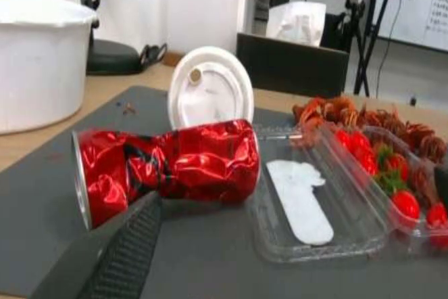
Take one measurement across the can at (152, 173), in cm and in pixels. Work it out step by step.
Real span ≈ 12.9 cm
Edges: (76, 181), (259, 163)
Span in the image = √((259 - 76)² + (181 - 163)²) = 184 px
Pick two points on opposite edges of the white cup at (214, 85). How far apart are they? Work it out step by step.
Real span ≈ 8.1 cm
Edges: (168, 89), (250, 82)
Span in the image = √((250 - 168)² + (89 - 82)²) = 82 px
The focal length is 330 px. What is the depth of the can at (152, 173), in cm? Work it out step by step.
Distance from the camera = focal length × real span / span in the image = 330 × 12.9 / 184 = 23.1 cm
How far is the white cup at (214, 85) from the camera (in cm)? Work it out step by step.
Distance from the camera = focal length × real span / span in the image = 330 × 8.1 / 82 = 32.6 cm
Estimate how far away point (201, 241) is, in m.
0.238
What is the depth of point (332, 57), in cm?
65.8
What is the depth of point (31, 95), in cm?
33.2
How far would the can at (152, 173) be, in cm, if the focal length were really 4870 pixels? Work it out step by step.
Distance from the camera = focal length × real span / span in the image = 4870 × 12.9 / 184 = 341.4 cm
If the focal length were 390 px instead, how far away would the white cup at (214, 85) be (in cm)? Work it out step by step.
Distance from the camera = focal length × real span / span in the image = 390 × 8.1 / 82 = 38.5 cm
